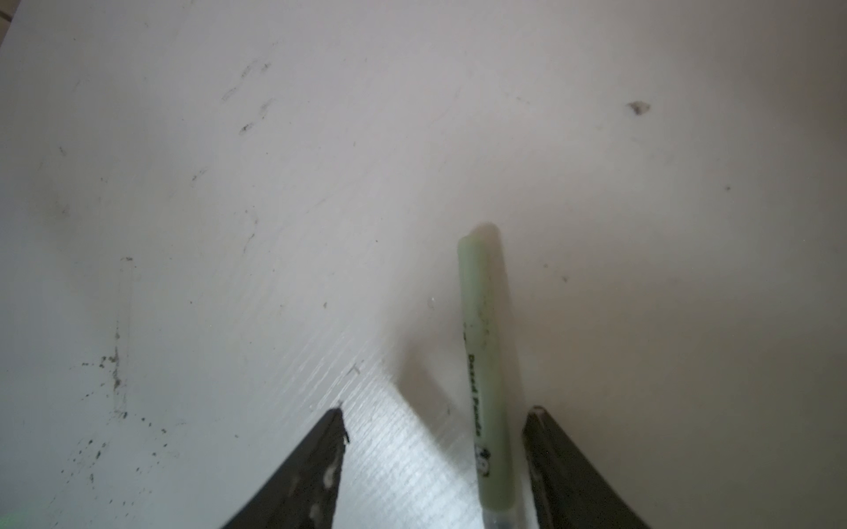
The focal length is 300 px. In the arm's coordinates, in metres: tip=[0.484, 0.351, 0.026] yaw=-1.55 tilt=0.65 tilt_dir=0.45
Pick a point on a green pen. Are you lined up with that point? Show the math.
Green pen: at (486, 344)
Spot straight below the gripper: (445, 408)
Gap right in the image: about 0.017 m
Gap up in the image: about 0.025 m
Image right, in the arm's axes = (cos(yaw), sin(yaw)) = (cos(-1.55), sin(-1.55)) = (0.021, -1.000)
Image up, in the arm's axes = (-sin(yaw), cos(yaw)) = (1.000, 0.021)
Move = gap right * image right + gap up * image up = 0.017 * (0.021, -1.000) + 0.025 * (1.000, 0.021) = (0.025, -0.016) m
Goal = tip + move = (0.484, 0.351) + (0.025, -0.016) = (0.509, 0.335) m
Length of the move = sqrt(0.025^2 + (-0.016)^2) = 0.030 m
Lined up (within 0.02 m)? 0.030 >= 0.02, so no
